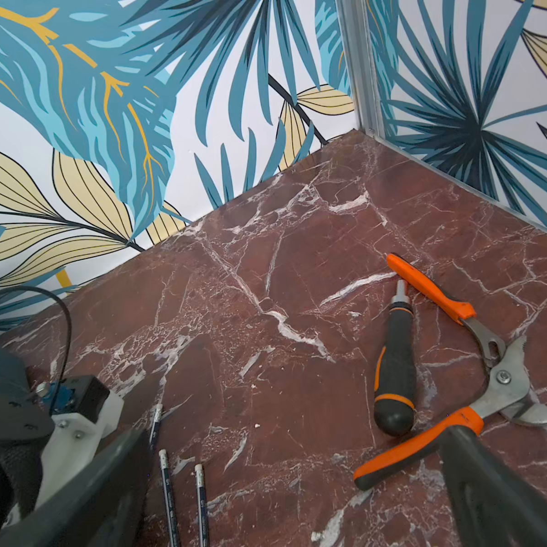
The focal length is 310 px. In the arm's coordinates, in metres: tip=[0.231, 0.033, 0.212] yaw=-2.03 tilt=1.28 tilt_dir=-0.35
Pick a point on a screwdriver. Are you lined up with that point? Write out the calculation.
Screwdriver: at (396, 369)
Going straight down, the gripper lands at: (386, 539)
Gap right in the image ≈ 0.035 m
Gap up in the image ≈ 0.103 m
Image right, in the arm's axes = (cos(yaw), sin(yaw)) = (cos(-2.03), sin(-2.03)) = (-0.443, -0.896)
Image up, in the arm's axes = (-sin(yaw), cos(yaw)) = (0.896, -0.443)
Move = gap right · image right + gap up · image up = 0.035 · (-0.443, -0.896) + 0.103 · (0.896, -0.443) = (0.077, -0.077) m
New position = tip + move = (0.231, 0.033) + (0.077, -0.077) = (0.308, -0.044) m
Length of the move = √(0.077² + (-0.077)²) = 0.109 m
Lined up (within 0.02 m)? 0.109 ≥ 0.02, so no
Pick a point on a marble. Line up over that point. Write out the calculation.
Marble: at (234, 327)
Going straight down, the gripper lands at: (386, 539)
Gap right in the image ≈ -0.152 m
Gap up in the image ≈ 0.205 m
Image right, in the arm's axes = (cos(yaw), sin(yaw)) = (cos(-2.03), sin(-2.03)) = (-0.443, -0.896)
Image up, in the arm's axes = (-sin(yaw), cos(yaw)) = (0.896, -0.443)
Move = gap right · image right + gap up · image up = -0.152 · (-0.443, -0.896) + 0.205 · (0.896, -0.443) = (0.251, 0.045) m
New position = tip + move = (0.231, 0.033) + (0.251, 0.045) = (0.482, 0.078) m
Length of the move = √(0.251² + 0.045²) = 0.255 m
Already lined up (within 0.02 m)? 0.255 ≥ 0.02, so no
